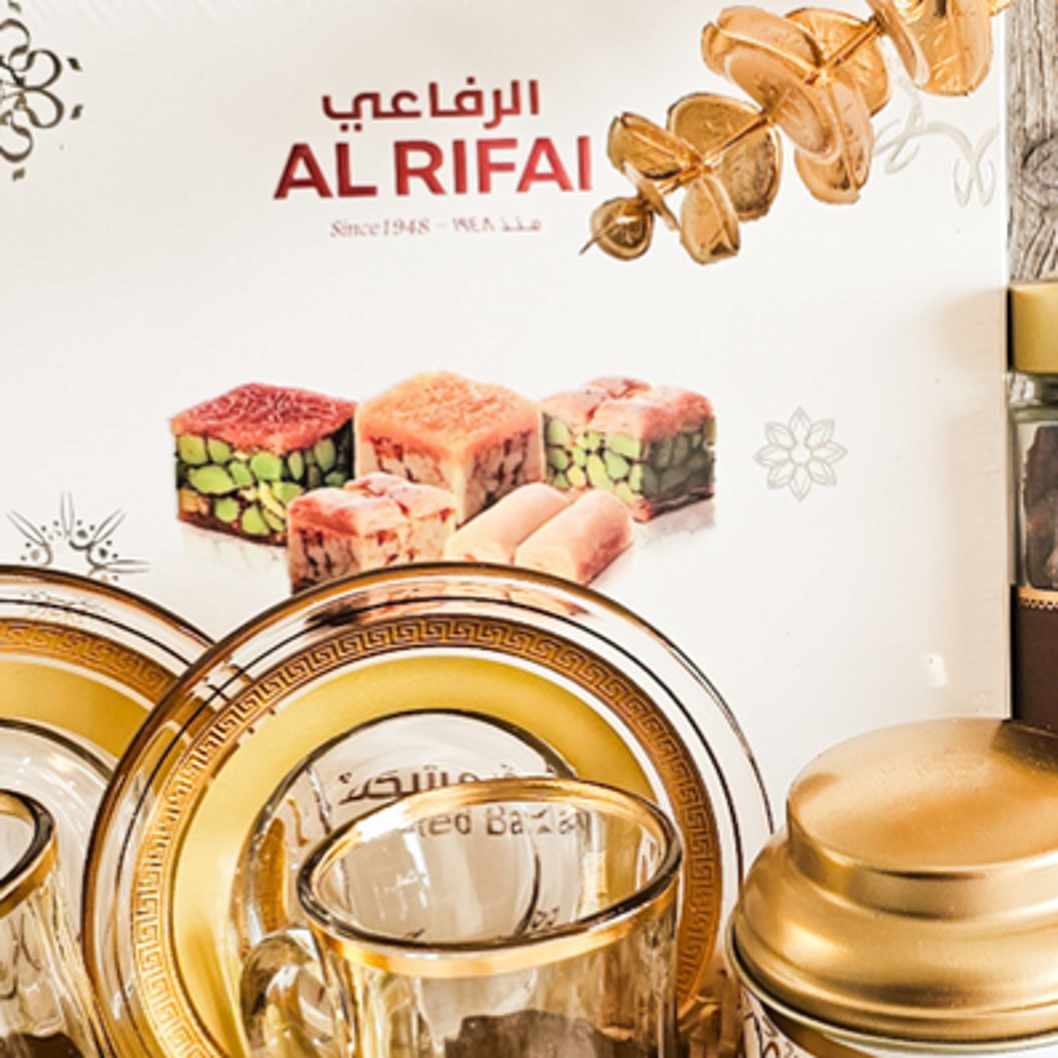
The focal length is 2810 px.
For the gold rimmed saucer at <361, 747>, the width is 12 cm.
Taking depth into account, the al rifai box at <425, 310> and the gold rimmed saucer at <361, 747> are 9 cm apart.
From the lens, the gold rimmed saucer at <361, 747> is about 53 cm away.
